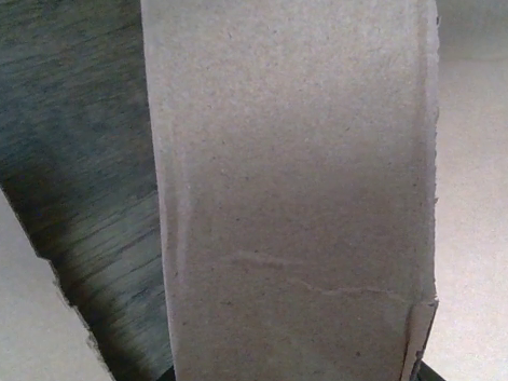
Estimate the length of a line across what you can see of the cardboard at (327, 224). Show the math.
True span ≈ 4.6 cm
Edge pixels: (162, 224), (433, 224)
Span in the image = 433 - 162 = 271 px
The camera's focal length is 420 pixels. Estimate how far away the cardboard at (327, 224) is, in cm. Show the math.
Distance = focal length × true span / span in the image = 420 × 4.6 / 271 = 7.1 cm
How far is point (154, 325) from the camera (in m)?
0.188
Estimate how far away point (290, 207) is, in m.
0.070
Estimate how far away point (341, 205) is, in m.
0.071
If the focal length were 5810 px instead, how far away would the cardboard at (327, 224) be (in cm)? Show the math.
Distance = focal length × true span / span in the image = 5810 × 4.6 / 271 = 98.6 cm
